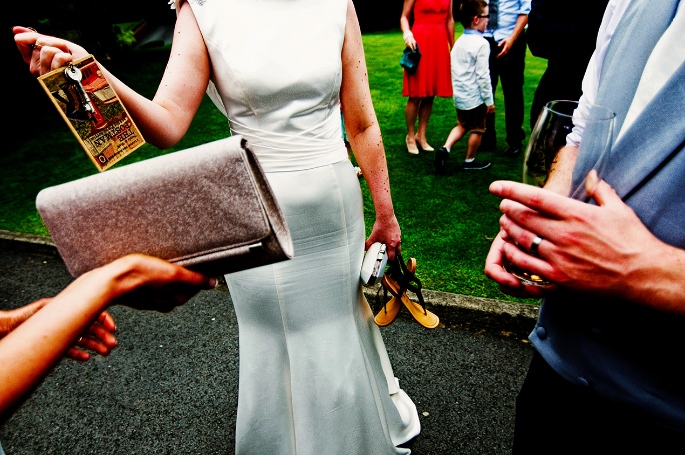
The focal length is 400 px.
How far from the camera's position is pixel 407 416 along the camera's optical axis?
229 centimetres

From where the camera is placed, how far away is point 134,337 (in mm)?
3229

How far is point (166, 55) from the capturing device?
14.6m

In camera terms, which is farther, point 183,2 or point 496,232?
point 496,232

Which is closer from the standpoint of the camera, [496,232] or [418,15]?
[496,232]

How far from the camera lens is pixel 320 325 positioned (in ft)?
6.17

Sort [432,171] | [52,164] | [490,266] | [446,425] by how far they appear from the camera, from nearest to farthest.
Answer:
[490,266] → [446,425] → [432,171] → [52,164]

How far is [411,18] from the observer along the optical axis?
19.9 feet

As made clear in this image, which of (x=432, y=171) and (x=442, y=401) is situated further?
(x=432, y=171)

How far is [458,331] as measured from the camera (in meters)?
3.04

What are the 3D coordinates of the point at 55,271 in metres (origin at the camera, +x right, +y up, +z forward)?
(-3.03, -0.47, 4.24)

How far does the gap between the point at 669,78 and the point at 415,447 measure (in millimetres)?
2124

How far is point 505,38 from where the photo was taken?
213 inches

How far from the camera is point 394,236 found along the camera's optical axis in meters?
1.99

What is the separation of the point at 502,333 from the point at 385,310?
1369 millimetres

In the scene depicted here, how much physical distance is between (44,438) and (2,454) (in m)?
1.79

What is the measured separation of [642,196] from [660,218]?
5 cm

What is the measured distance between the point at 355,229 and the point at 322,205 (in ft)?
0.83

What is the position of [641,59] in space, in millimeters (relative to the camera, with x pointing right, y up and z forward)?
(653, 369, 877)

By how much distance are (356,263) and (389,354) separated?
47.1 inches

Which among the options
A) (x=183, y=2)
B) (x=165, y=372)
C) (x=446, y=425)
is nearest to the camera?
(x=183, y=2)

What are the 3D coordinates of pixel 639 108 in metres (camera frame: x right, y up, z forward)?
(0.64, 0.26, 0.86)

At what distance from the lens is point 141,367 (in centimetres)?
293
